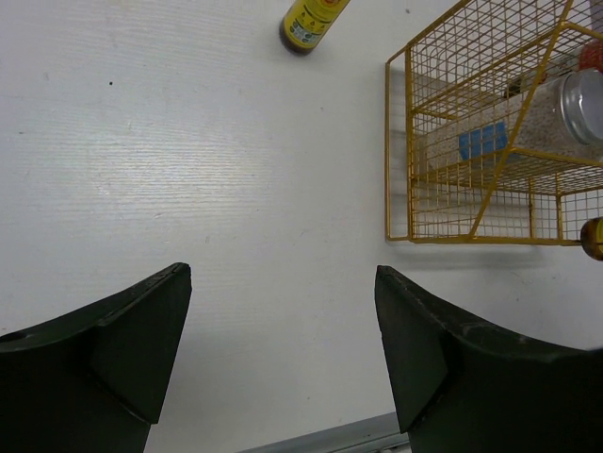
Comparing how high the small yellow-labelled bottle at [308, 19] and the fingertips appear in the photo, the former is higher.
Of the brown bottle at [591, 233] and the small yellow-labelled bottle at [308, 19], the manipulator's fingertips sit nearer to the small yellow-labelled bottle.
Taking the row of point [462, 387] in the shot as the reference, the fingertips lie above it.
